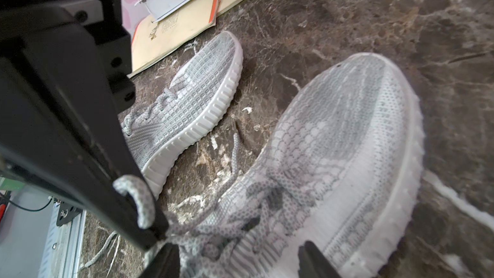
Q: Toward the ribbed sole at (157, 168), does the shoe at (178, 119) need to move up or down in the image? Return JSON.
A: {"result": "down"}
Q: To withdraw sideways from the ribbed sole, should the gripper move to the left or to the right? Return JSON.
A: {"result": "right"}
Q: Right or left — which way should the gripper go to back away from the shoe? Return JSON.
A: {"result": "right"}
